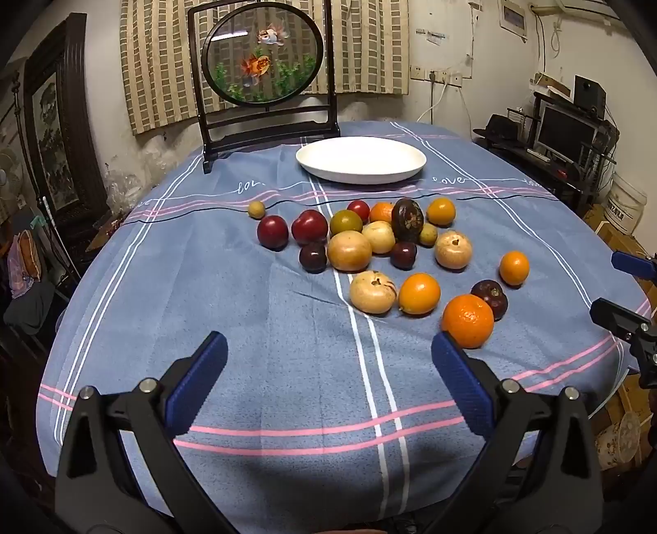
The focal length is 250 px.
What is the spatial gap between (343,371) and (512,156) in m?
1.435

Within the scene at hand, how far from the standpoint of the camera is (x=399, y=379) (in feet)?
0.530

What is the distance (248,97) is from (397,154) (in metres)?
0.395

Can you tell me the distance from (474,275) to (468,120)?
57.73 inches

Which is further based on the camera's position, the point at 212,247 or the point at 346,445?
the point at 212,247

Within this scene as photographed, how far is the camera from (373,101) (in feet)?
3.687

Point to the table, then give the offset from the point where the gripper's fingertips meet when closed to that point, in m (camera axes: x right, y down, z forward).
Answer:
(246,312), offset (-0.075, 0.014, 0.092)

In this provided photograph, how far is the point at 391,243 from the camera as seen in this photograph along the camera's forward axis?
267 millimetres

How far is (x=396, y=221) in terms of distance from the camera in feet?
0.879

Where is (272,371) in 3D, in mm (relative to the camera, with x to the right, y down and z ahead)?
(-43, 85, 176)

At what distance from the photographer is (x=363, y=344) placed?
0.188 metres

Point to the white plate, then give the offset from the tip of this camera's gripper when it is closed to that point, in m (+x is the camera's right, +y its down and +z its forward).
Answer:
[361, 160], offset (0.071, -0.245, 0.371)

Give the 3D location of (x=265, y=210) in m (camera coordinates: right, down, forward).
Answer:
(-0.094, -0.074, 0.368)

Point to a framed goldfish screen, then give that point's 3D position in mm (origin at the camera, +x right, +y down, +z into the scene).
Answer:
(263, 54), at (-159, -504, 449)

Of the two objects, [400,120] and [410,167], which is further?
[400,120]

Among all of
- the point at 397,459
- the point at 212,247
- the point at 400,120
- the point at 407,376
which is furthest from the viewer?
the point at 400,120

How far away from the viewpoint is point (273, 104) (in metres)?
0.544

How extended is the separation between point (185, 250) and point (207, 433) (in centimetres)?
24.1

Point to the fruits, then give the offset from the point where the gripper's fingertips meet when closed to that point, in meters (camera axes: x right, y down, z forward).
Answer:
[366,248], offset (0.039, -0.047, 0.123)

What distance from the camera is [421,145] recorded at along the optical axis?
57.1 centimetres

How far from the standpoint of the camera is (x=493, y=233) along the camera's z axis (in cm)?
30.1
